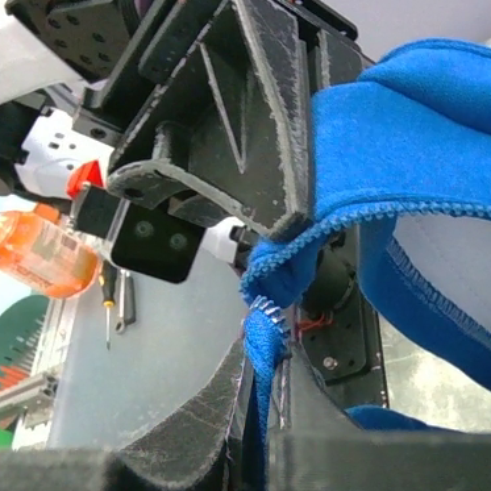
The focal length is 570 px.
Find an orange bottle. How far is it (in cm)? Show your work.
Pixel: (32, 250)
Edge pixels: (25, 284), (57, 226)
Size in the image = √((57 - 25)² + (284 - 226)²) = 66 px
Actual size ≈ 9.8 cm
Depth = focal length × actual size / size in the image = 570 × 9.8 / 66 = 84.6 cm
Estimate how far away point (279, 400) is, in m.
0.099
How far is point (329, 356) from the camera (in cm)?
54.9
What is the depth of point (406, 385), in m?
0.500
